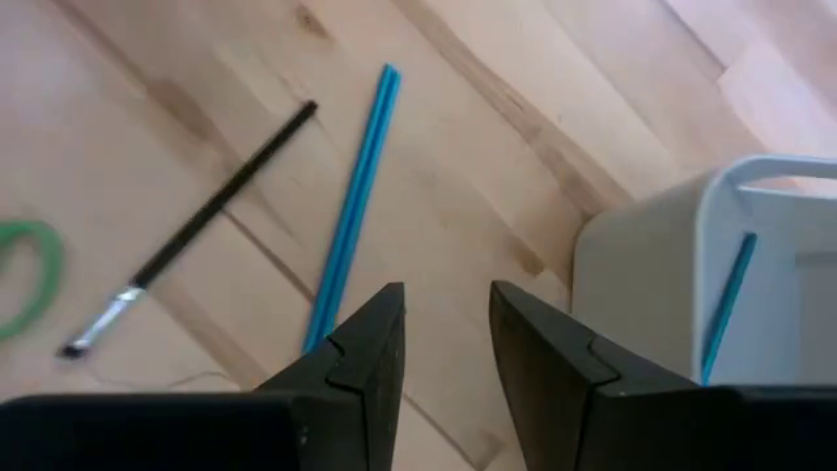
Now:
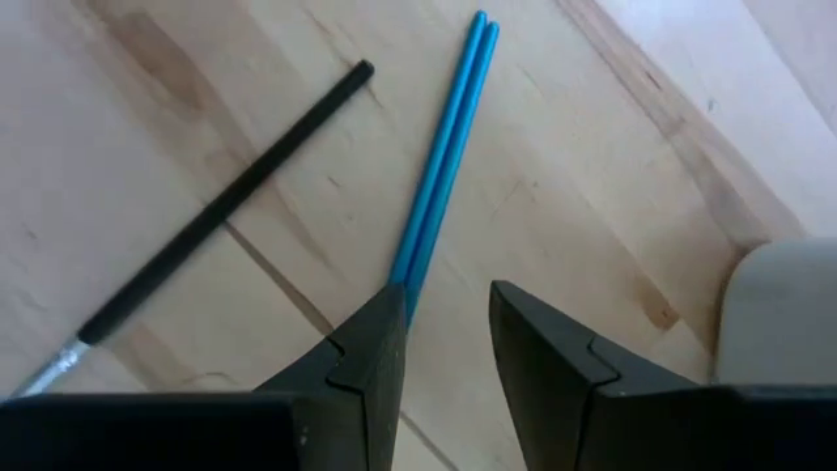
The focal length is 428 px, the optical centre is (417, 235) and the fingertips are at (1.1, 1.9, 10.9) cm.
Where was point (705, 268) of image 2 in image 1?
[562, 231]
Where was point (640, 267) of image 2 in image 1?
[514, 233]
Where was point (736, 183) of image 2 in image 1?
[582, 170]
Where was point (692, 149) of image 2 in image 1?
[548, 149]
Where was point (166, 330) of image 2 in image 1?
[191, 283]
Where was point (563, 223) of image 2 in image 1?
[456, 203]
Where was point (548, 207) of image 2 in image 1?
[445, 193]
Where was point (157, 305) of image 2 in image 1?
[184, 264]
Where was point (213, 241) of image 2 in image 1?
[215, 221]
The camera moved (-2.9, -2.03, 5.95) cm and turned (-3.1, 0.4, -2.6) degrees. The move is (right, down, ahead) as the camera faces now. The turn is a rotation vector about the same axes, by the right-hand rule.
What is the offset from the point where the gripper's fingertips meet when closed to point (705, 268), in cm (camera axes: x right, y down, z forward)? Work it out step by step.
Same point in image 1: (562, 231)
Lens distortion: small
Corrected for the turn = (562, 231) rotated by (3.1, -0.4, 2.6) degrees = (559, 214)
Shift in x = 559 - 705 = -146 px
Pixels from centre = 559 - 417 = 142 px
Depth = (focal length * move right - pixels from centre * move ahead) / shift = (428 * (-2.9) - 142 * 5.95) / (-146) = (-1241.2 - 844.9) / (-146) = -2086.1 / (-146) = 14.3 cm
Right of the camera = (x - centre x) * depth / focal length = (705 - 417) * 14.3 / 428 = 9.6 cm
Down from the camera = (y - centre y) * depth / focal length = (268 - 235) * 14.3 / 428 = 1.1 cm
Offset = (right, down, depth) - fingertips = (9.6, 1.1, 14.3) - (1.1, 1.9, 10.9) = (8.5, -0.8, 3.4) cm
Between the fingers? no
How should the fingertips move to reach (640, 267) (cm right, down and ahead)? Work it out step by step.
Same point in image 1: (514, 233)
Lens distortion: small
Corrected for the turn = (514, 233) rotated by (3.1, -0.4, 2.6) degrees = (512, 214)
Shift in x = 512 - 640 = -128 px
Pixels from centre = 512 - 417 = 95 px
Depth = (focal length * move right - pixels from centre * move ahead) / shift = (428 * (-2.9) - 95 * 5.95) / (-128) = (-1241.2 - 565.25) / (-128) = -1806.45 / (-128) = 14.1 cm
Right of the camera = (x - centre x) * depth / focal length = (640 - 417) * 14.1 / 428 = 7.3 cm
Down from the camera = (y - centre y) * depth / focal length = (267 - 235) * 14.1 / 428 = 1.1 cm
Offset = (right, down, depth) - fingertips = (7.3, 1.1, 14.1) - (1.1, 1.9, 10.9) = (6.2, -0.8, 3.2) cm
Between the fingers? no
